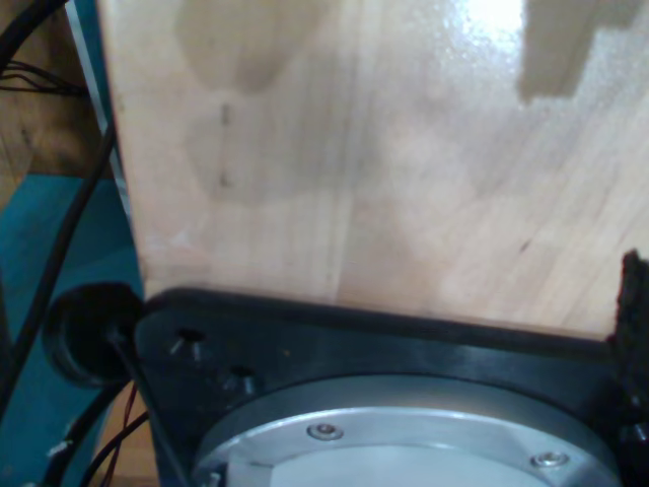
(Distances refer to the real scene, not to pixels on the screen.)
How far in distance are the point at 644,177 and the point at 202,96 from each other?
73 mm

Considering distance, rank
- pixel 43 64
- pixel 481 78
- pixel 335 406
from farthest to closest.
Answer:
pixel 43 64 → pixel 335 406 → pixel 481 78

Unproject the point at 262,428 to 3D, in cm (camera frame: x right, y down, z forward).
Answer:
(-1.4, 4.2, 14.5)

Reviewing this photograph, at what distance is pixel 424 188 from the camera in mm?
107

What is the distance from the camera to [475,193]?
0.351 feet

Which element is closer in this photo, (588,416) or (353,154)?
(353,154)

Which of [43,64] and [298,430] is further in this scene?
[43,64]

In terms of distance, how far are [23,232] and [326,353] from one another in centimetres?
106.1

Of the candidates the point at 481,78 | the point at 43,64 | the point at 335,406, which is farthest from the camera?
the point at 43,64

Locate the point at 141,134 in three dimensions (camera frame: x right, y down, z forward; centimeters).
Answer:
(-3.0, -1.9, 10.4)

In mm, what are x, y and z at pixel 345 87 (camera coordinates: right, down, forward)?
(4, -25, 95)

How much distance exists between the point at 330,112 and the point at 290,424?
0.08 m

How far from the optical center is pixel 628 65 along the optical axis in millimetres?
90

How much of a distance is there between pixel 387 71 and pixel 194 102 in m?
0.03

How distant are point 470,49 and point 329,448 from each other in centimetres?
9.7

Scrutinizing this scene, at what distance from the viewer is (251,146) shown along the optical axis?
0.341 feet

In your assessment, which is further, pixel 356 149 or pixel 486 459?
pixel 486 459

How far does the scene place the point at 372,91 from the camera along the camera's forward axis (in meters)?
0.10

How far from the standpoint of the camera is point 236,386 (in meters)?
0.14

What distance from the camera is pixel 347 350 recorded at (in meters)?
0.13

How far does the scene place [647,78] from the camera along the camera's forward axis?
9.1cm

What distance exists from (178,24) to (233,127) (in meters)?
0.02

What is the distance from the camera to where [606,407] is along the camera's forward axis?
139 millimetres
